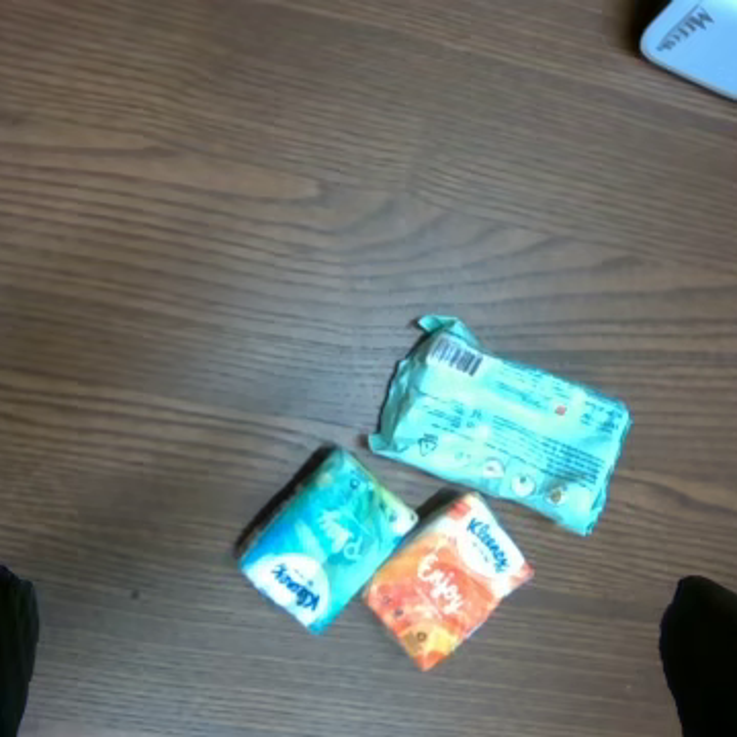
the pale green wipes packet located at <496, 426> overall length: 119 mm
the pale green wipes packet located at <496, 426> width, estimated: 65 mm
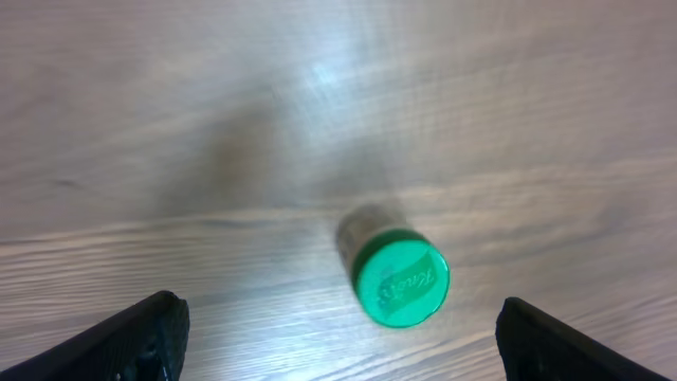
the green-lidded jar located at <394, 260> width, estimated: 57 mm
